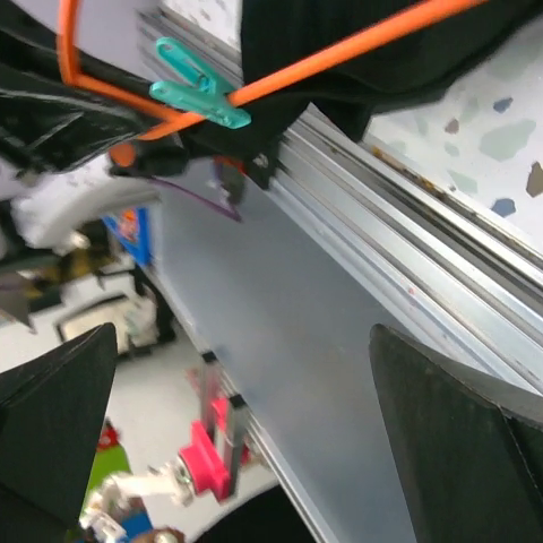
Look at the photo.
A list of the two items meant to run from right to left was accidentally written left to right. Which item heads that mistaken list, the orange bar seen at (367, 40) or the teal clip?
The teal clip.
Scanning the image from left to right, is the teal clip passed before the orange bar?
Yes.
